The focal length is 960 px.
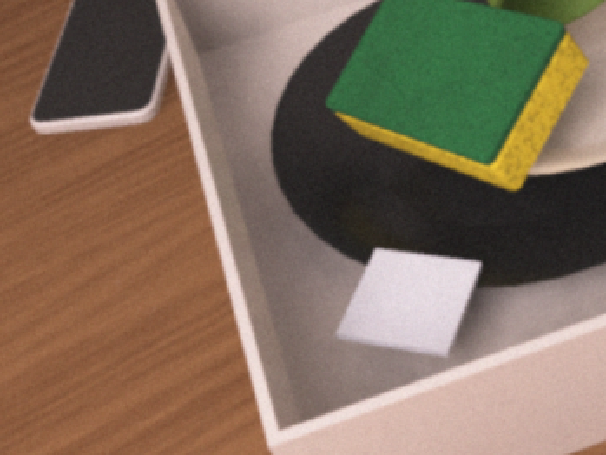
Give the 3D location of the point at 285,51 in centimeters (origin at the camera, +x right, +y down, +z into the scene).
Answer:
(-0.9, -9.5, 52.6)

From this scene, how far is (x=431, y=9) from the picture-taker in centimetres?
40.0

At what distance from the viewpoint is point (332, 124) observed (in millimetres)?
463

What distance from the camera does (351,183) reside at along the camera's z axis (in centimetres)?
43.7

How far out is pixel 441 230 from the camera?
410mm

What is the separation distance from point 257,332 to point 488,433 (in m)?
0.09

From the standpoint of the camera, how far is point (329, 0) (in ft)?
1.76

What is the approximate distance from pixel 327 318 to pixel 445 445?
103 mm

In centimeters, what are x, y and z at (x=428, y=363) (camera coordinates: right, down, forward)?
(4.9, 5.4, 37.6)

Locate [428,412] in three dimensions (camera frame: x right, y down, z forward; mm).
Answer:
(39, 58, 295)

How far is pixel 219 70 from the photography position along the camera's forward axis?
52.8cm

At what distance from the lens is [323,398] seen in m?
0.38

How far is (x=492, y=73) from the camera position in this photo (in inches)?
14.38

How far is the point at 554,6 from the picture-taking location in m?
0.42
